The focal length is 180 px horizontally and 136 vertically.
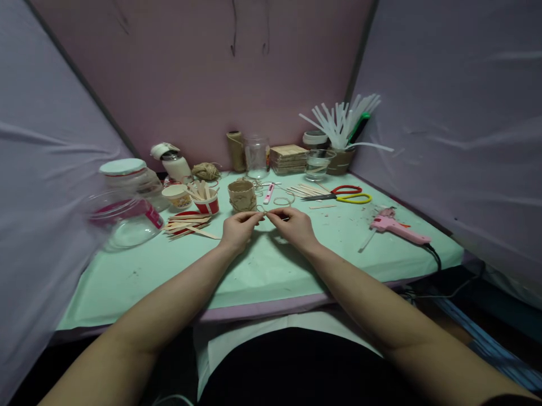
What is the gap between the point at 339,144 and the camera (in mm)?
608

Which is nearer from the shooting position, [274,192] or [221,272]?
[221,272]

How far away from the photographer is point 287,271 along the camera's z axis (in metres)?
0.35

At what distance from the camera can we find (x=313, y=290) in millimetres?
333

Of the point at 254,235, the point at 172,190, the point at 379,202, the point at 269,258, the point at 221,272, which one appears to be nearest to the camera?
the point at 221,272

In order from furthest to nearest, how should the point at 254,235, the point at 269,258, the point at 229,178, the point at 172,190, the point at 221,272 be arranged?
the point at 229,178
the point at 172,190
the point at 254,235
the point at 269,258
the point at 221,272

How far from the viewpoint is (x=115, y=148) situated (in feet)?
1.64

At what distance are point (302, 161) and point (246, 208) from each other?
0.35 meters

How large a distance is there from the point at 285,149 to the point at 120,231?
0.62 meters

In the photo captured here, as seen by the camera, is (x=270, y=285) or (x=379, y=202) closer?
(x=270, y=285)

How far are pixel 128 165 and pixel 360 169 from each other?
2.325 feet

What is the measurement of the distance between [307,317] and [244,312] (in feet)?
0.37

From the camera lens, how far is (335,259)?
318mm

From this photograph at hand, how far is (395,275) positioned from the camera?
1.220 ft

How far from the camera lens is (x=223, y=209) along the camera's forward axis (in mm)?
518

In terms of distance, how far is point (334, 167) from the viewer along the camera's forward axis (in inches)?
26.05

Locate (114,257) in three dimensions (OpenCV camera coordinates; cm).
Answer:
(-35.9, 16.8, 37.3)

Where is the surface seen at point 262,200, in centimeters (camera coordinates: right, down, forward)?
(-2.7, -1.2, 54.9)

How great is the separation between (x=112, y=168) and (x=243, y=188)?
0.32m

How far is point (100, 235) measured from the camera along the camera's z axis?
0.39 m

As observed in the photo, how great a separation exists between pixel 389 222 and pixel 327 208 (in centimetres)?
14.5

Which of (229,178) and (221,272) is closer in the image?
(221,272)

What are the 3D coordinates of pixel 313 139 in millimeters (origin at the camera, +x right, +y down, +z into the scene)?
(149, -303, 654)
